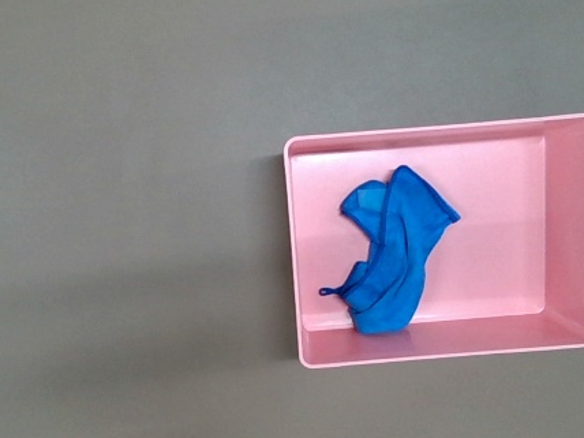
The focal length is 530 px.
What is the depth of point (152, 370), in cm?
66.7
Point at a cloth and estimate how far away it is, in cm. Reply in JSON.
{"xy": [405, 219], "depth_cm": 60.6}
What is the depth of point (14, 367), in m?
0.67
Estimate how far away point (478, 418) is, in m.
0.67
